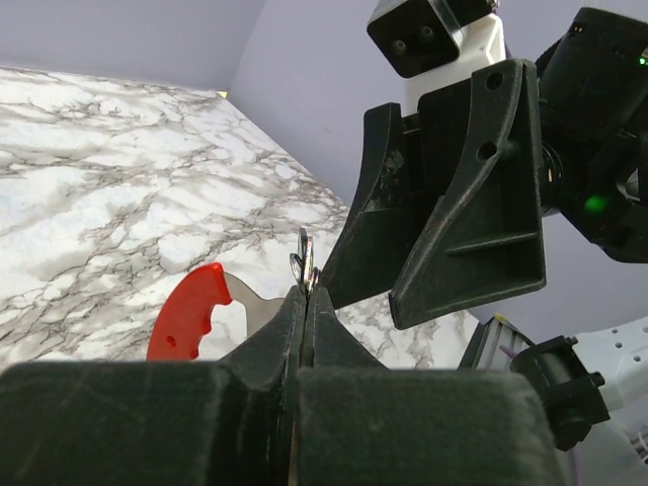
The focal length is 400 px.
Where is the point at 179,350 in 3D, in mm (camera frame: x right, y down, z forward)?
(-77, 54, 207)

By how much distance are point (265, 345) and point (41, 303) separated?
0.312 m

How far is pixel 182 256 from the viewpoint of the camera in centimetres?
43.6

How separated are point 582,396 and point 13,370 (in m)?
0.444

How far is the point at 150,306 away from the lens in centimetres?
36.7

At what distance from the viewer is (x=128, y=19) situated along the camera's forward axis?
62.4 cm

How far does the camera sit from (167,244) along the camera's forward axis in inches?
17.21

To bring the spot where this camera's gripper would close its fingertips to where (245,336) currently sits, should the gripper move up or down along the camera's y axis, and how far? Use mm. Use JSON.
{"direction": "down", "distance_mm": 71}

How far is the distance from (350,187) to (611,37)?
0.608 m

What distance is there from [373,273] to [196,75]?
0.764 metres

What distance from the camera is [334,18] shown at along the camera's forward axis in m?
0.743

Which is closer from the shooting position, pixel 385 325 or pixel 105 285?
pixel 105 285

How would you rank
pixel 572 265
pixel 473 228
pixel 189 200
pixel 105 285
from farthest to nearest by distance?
pixel 572 265, pixel 189 200, pixel 105 285, pixel 473 228

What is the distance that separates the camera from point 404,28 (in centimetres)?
20.9

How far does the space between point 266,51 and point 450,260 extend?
812 mm

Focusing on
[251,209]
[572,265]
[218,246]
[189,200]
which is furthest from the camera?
[572,265]

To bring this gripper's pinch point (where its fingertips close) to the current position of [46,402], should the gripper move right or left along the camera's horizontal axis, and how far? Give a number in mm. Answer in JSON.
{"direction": "left", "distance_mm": 17}

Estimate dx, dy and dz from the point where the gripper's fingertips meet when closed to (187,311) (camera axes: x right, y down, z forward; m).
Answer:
(-0.063, 0.013, 0.049)

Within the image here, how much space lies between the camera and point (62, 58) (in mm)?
590

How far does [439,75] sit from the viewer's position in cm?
21.8

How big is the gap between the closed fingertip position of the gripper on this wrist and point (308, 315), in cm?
3.5

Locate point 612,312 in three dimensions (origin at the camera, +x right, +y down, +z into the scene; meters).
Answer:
(0.468, 0.106, 0.643)

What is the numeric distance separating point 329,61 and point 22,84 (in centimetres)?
50.0

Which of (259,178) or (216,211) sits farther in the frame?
(259,178)

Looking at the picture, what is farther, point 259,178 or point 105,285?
point 259,178

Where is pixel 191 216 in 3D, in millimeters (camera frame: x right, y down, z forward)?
(-169, -40, 496)

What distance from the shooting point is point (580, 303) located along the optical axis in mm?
662
